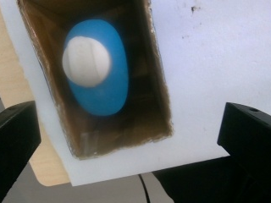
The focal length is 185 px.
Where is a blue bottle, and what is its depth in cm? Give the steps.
Position in the image: (111, 90)
Endpoints: (88, 19), (101, 115)
Apparent size = sqrt((101 - 88)^2 + (115 - 19)^2) = 97 px
Physical size ≈ 8.1 cm
Depth = focal length * physical size / apparent size = 185 * 8.1 / 97 = 15.4 cm
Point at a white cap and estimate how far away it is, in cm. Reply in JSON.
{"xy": [86, 62], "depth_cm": 11.7}
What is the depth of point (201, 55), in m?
0.290
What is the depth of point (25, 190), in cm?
125.8
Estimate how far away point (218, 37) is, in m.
0.282
